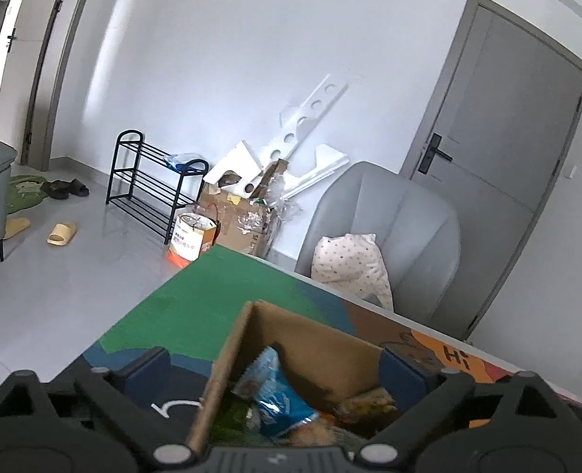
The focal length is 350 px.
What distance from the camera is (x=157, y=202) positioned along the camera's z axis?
7.257ft

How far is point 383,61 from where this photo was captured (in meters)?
1.69

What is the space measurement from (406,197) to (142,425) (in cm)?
110.5

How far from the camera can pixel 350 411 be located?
0.26 meters

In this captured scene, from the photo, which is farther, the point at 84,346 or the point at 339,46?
the point at 339,46

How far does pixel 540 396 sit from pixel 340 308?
449 mm

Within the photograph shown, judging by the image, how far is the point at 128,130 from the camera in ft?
6.53

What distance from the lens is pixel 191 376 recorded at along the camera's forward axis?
0.30 metres

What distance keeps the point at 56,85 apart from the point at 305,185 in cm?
193.5

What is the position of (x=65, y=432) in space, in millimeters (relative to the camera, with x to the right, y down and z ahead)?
(-47, 40, 53)

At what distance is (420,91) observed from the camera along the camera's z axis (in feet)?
5.58

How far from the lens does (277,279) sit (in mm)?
527

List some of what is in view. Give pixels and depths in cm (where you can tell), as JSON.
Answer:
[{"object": "open cardboard box", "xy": [232, 362]}, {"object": "blue packet", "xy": [280, 400], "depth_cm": 23.0}]

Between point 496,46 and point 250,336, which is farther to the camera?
point 496,46

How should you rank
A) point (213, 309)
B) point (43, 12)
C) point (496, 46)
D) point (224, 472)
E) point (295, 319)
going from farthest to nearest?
1. point (43, 12)
2. point (496, 46)
3. point (213, 309)
4. point (295, 319)
5. point (224, 472)

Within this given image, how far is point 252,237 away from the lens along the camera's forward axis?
71.85 inches

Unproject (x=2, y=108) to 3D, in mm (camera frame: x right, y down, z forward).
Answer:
(-2424, -1172, 2103)

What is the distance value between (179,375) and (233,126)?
1.87 meters
